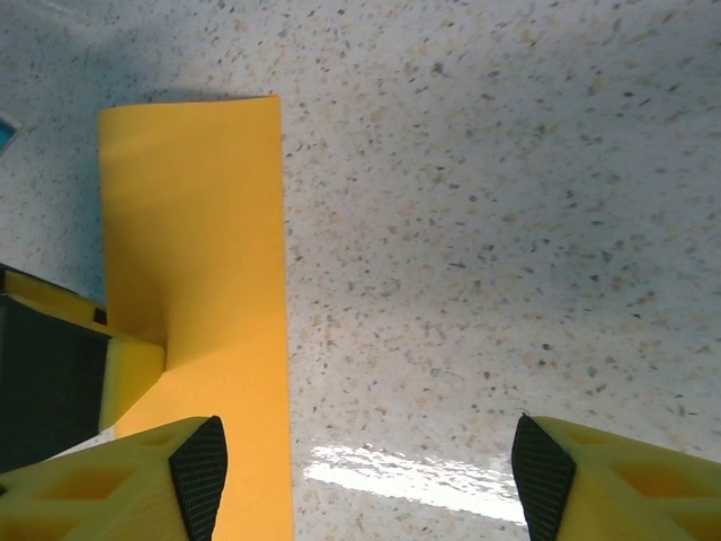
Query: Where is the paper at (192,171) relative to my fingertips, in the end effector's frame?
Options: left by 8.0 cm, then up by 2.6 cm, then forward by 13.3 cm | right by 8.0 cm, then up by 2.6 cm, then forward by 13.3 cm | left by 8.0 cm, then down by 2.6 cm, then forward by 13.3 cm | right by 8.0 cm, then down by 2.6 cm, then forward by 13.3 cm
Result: left by 8.0 cm, then up by 2.6 cm, then forward by 13.3 cm
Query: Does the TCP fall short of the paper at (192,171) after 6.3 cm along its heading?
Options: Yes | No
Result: Yes
